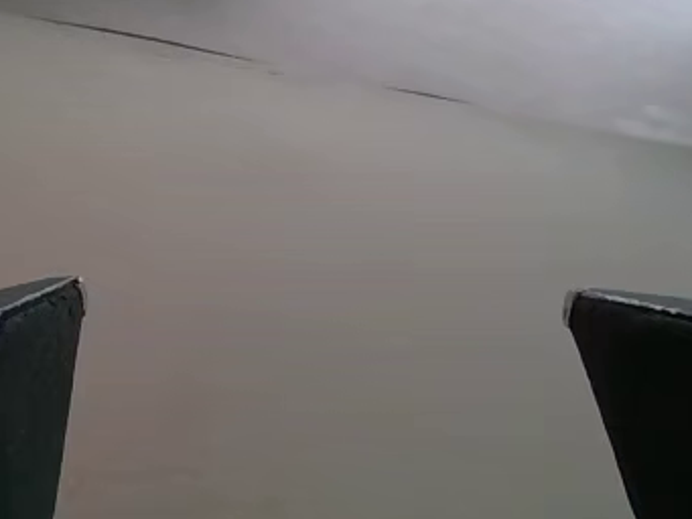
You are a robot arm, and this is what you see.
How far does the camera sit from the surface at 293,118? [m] Its depth is about 0.258 meters.
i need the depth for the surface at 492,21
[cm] Depth: 35.6 centimeters.
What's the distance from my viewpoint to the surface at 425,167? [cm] 25.4 centimeters, roughly.
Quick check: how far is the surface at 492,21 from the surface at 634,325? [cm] 29.0 centimeters or so.
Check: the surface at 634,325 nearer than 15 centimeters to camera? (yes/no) yes
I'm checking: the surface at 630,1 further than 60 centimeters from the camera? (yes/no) no
